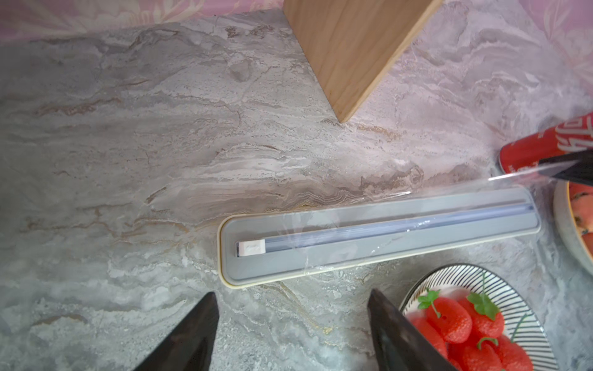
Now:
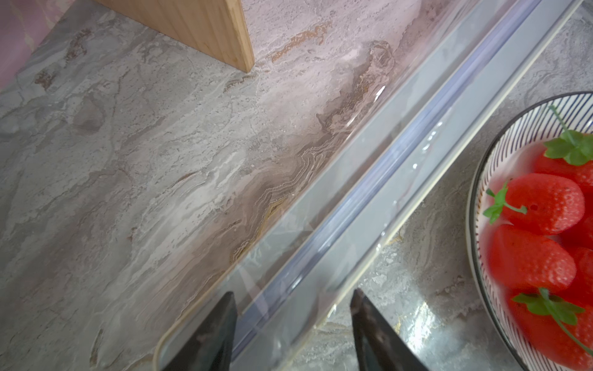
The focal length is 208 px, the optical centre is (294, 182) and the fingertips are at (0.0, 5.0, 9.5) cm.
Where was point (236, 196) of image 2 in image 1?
[289, 181]
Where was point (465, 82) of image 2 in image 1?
[451, 221]
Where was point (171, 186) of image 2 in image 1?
[259, 145]
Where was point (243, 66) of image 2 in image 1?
[341, 119]
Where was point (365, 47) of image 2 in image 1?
[410, 164]
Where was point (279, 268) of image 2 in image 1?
[313, 230]
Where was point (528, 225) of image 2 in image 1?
[435, 326]
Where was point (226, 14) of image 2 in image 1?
[360, 93]
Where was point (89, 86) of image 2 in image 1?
[252, 56]
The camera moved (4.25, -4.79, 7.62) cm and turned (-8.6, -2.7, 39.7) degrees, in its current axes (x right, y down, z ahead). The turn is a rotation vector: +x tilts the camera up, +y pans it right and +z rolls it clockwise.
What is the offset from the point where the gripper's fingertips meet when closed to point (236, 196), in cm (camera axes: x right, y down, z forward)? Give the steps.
Match in image 1: (289, 181)
Lens distortion: small
With the camera's turn undone = (289, 181) rotated by (8.6, 2.7, -39.7) degrees = (288, 152)
Disparity in x = 288 - 236 = 52 px
Pixels from centre = 288 - 294 = -6 px
Depth = (focal length * move right - pixels from centre * move ahead) / disparity = (208 * 4.25 - (-6) * 7.62) / 52 = (884 - (-45.72)) / 52 = 929.72 / 52 = 17.9 cm
Right of the camera = (x - centre x) * depth / focal length = (236 - 294) * 17.9 / 208 = -5.0 cm
Down from the camera = (y - centre y) * depth / focal length = (196 - 182) * 17.9 / 208 = 1.2 cm
Offset = (right, down, depth) - fingertips = (-5.0, 1.2, 17.9) - (0.0, 5.0, 9.5) = (-5.0, -3.8, 8.4) cm
Between the fingers? no
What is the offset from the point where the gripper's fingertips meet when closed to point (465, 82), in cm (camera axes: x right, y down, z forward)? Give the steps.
Match in image 1: (451, 221)
Lens distortion: small, but non-square pixels can throw off triangulation
Depth by eye: about 12.5 cm
Right of the camera: about 10.3 cm
Down from the camera: about -5.6 cm
Offset = (right, down, depth) - fingertips = (10.3, -5.6, 12.5) - (0.0, 5.0, 9.5) = (10.3, -10.6, 3.0) cm
Between the fingers? no
